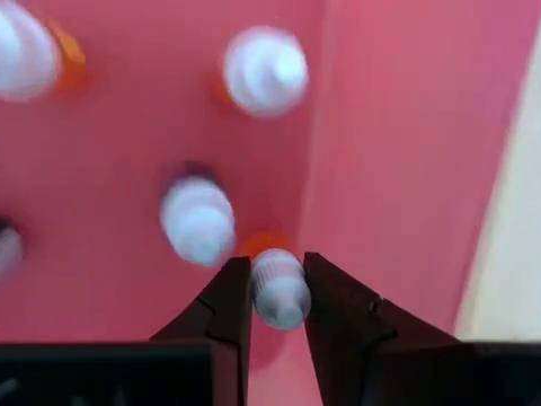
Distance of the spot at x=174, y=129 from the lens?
The camera is 11.7 centimeters from the spot at x=174, y=129.

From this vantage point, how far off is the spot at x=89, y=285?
About 12.2 centimeters.

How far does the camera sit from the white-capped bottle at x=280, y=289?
8.9 centimeters, roughly.

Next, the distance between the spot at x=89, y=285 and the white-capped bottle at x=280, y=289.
Best guess: 7.4 centimeters.

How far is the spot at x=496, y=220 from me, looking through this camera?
16.4 centimeters or so.

